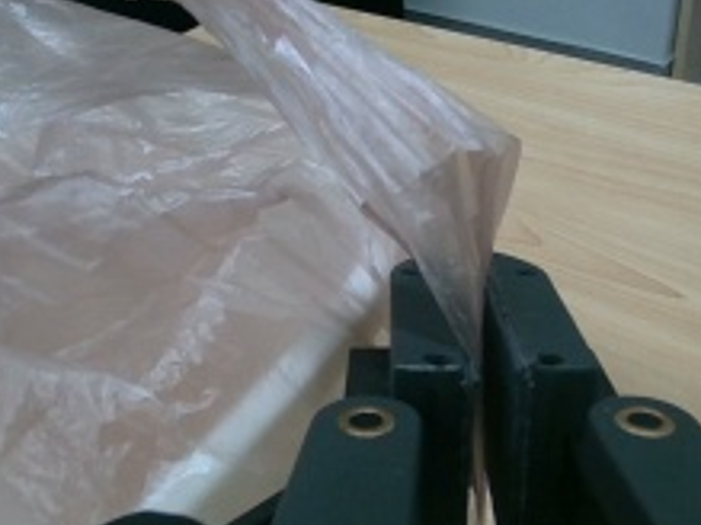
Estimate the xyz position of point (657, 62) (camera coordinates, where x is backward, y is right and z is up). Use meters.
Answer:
(-1.507, 0.688, 0.448)

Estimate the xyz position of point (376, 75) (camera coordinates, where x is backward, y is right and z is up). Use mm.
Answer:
(-108, 4, 29)

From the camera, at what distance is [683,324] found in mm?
286

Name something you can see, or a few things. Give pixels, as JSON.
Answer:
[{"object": "film", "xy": [456, 225]}]

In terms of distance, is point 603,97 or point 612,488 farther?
point 603,97

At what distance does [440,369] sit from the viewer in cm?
7.7

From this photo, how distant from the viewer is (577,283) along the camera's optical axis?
316 mm

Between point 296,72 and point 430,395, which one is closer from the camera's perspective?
point 430,395

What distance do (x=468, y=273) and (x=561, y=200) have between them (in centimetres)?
28.9

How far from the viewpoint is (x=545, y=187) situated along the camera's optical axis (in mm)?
375

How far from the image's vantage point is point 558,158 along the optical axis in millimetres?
394

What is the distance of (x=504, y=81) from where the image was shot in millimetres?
475

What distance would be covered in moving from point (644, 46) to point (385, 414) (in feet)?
5.422

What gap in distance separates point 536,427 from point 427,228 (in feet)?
0.113

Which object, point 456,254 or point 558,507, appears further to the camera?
point 456,254

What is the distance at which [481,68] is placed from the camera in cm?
49.4

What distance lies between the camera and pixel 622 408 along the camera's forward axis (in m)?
0.069

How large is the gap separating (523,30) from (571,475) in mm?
1760
